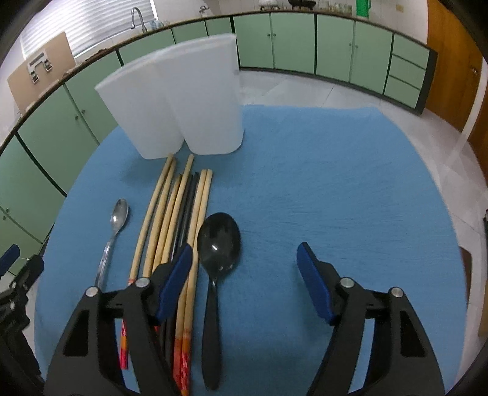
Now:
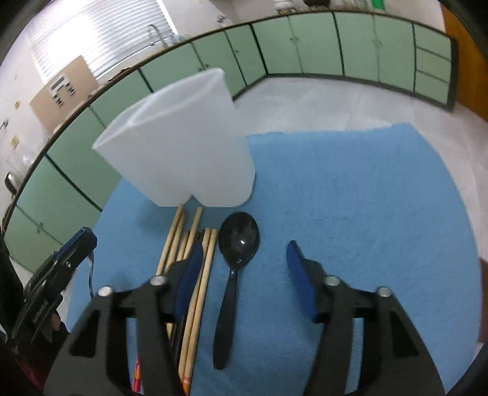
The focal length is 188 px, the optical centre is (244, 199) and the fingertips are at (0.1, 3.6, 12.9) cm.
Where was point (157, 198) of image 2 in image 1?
[148, 148]
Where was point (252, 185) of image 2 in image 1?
[242, 137]
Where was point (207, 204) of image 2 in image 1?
[199, 152]
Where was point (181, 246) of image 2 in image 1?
[172, 190]
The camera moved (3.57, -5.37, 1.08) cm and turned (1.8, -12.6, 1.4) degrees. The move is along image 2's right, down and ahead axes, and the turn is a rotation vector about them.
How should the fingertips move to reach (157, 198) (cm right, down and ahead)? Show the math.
Same point in image 1: (148, 148)
Lens distortion: too large to triangulate
Depth ≈ 22.1 cm
Right of the camera ≈ -11.0 cm
Down from the camera ≈ -0.2 cm
Offset = (right, down, depth) - fingertips = (-11.0, -0.2, 22.1) - (0.1, 3.6, 12.9) = (-11.1, -3.8, 9.2) cm
Between the fingers? no
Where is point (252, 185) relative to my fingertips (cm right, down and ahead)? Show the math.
Same point in image 1: (242, 137)
Lens distortion: too large to triangulate
Depth ≈ 19.4 cm
Right of the camera = (x - centre x) × depth / focal length = (252 - 244) × 19.4 / 188 = 0.8 cm
Down from the camera = (y - centre y) × depth / focal length = (185 - 199) × 19.4 / 188 = -1.4 cm
Offset = (right, down, depth) - fingertips = (0.8, -1.4, 19.4) - (0.1, 3.6, 12.9) = (0.7, -5.0, 6.5) cm
Between the fingers? no
